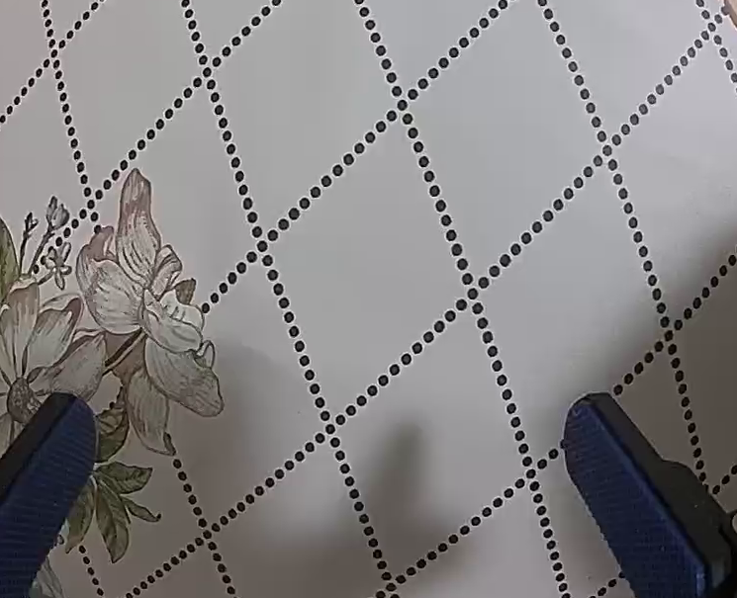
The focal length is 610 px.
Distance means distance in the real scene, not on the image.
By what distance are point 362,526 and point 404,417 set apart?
0.041 metres

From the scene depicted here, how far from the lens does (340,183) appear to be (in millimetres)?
186

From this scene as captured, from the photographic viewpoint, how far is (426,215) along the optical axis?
0.184m

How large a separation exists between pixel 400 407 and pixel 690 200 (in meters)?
0.114

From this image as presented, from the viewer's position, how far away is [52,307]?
0.199m

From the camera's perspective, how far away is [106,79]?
0.191 meters

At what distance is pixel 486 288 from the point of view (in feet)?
0.603

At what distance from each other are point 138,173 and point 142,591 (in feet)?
0.517

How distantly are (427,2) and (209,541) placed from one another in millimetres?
198

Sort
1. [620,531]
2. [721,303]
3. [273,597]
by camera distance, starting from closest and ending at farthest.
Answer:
[620,531]
[721,303]
[273,597]

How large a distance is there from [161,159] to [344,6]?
0.080m

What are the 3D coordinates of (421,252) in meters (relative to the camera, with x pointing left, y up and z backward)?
(-0.016, 0.014, -0.185)

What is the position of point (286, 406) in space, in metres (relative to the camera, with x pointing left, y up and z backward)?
(0.026, -0.035, -0.193)

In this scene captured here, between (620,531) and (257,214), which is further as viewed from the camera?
(257,214)

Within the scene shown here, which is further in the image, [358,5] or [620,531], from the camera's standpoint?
[358,5]

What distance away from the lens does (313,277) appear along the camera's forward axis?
0.189 m

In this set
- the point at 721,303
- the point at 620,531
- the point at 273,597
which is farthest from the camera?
the point at 273,597

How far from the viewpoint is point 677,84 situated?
171 mm

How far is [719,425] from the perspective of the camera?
0.179 m

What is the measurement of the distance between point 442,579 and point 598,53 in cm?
18.1

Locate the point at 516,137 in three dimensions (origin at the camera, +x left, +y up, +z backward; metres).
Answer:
(-0.046, 0.049, -0.179)

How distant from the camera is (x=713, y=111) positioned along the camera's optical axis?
171mm
